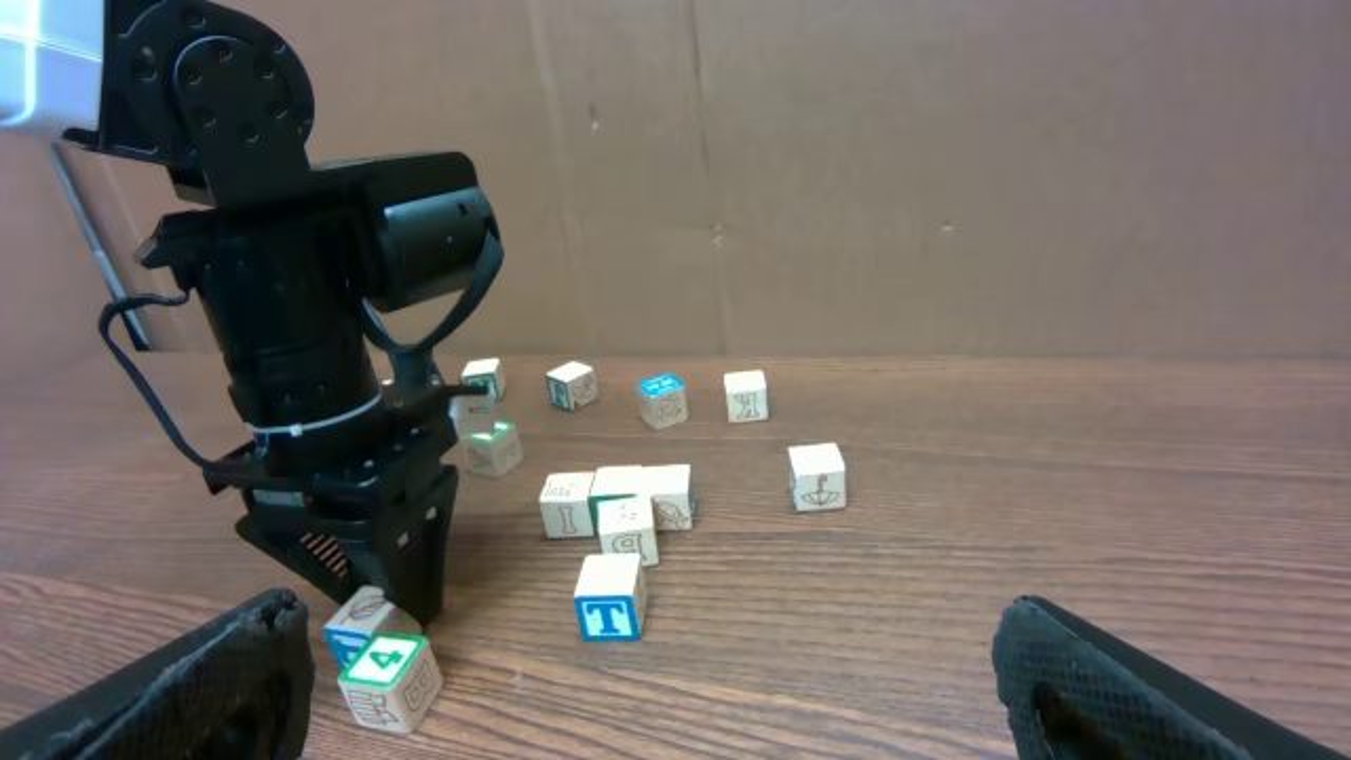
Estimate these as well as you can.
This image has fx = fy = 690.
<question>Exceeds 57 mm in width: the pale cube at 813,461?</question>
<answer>Nope</answer>
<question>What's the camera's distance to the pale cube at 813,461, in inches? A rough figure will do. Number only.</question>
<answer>16</answer>
